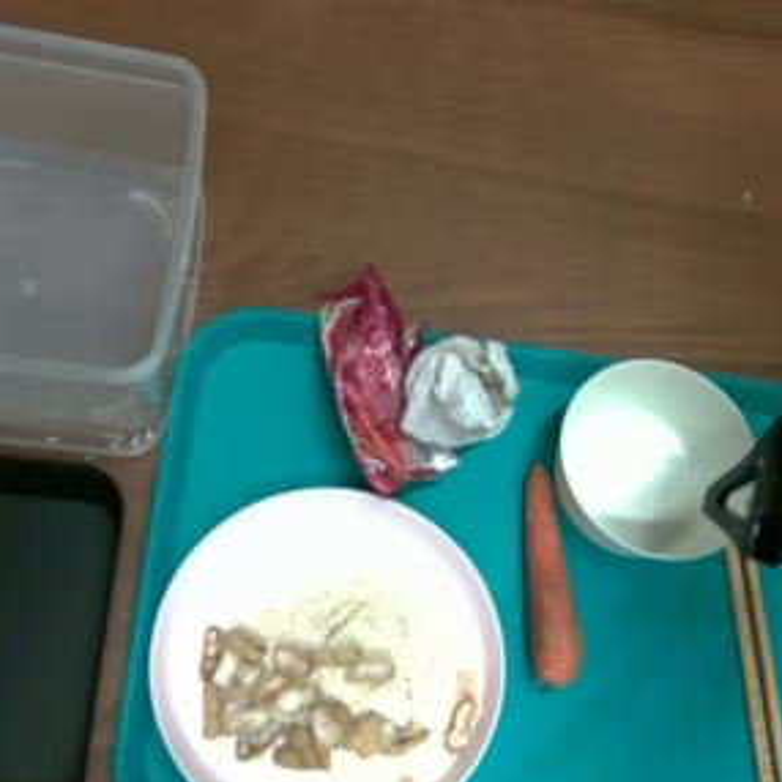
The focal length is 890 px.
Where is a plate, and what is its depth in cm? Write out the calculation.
Pixel: (315, 537)
Edges: (151, 669), (504, 669)
Apparent size = 504 - 151 = 353 px
Actual size ~ 18.6 cm
Depth = focal length * actual size / apparent size = 890 * 18.6 / 353 = 46.9 cm
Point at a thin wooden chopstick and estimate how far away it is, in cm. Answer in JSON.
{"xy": [777, 747], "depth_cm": 51.1}
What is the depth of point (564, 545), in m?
0.527
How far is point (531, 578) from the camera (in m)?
0.504
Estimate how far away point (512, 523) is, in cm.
52.6
